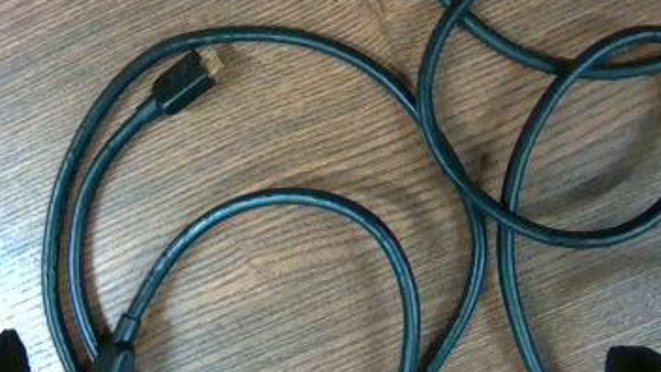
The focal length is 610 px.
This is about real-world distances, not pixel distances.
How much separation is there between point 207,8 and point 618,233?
0.160 meters

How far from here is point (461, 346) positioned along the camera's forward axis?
21.5 centimetres

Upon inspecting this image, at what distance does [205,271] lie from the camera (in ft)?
0.715

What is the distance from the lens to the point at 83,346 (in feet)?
0.727

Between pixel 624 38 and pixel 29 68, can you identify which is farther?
pixel 29 68

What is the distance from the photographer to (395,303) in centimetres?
21.5

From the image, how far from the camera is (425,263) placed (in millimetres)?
215

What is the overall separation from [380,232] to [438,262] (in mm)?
25

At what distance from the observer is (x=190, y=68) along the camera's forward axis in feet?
0.685

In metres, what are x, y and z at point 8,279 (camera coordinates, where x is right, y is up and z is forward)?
(-0.117, -0.034, 0.221)

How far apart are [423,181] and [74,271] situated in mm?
128

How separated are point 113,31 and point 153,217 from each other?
0.069 meters

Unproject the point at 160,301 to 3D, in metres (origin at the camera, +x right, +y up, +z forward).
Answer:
(-0.061, -0.041, 0.219)

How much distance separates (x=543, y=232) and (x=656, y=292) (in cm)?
5.0

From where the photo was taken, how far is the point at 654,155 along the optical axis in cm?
21.0

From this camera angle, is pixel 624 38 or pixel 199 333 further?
pixel 199 333

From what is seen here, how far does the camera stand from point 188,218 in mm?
218

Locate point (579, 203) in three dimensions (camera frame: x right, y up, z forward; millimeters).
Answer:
(86, -6, 212)

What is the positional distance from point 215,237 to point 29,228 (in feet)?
0.226

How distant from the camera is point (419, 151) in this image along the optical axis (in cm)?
21.3
